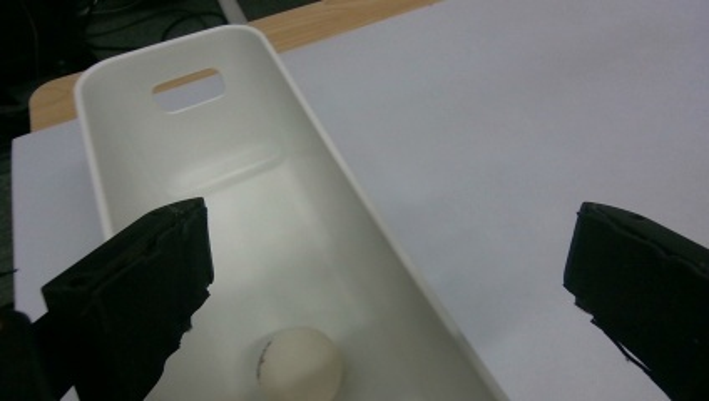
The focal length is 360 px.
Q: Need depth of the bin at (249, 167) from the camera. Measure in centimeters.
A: 26.2 cm
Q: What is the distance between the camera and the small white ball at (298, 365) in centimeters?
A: 16.5 cm
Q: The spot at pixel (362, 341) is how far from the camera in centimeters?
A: 19.9 cm
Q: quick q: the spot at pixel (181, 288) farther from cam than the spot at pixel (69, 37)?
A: No
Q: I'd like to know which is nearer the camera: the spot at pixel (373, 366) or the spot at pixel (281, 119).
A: The spot at pixel (373, 366)
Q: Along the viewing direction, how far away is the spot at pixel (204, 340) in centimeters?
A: 19.8 cm
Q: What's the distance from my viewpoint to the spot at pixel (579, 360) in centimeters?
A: 19.3 cm
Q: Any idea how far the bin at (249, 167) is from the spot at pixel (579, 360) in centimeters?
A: 23.5 cm
